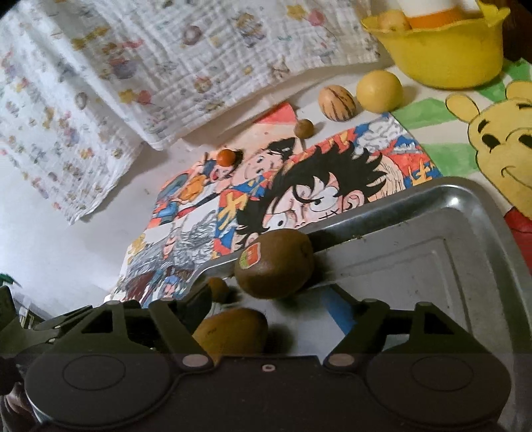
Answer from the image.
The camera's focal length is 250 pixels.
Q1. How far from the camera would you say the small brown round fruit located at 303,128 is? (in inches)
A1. ~12.7 in

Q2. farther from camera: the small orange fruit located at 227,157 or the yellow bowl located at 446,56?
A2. The small orange fruit

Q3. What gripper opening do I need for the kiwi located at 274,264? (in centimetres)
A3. ~6.2 cm

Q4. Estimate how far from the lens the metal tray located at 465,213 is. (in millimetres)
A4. ~135 mm

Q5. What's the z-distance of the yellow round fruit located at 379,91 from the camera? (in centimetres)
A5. ~24.0 cm

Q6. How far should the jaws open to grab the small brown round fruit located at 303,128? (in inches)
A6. ~1.1 in

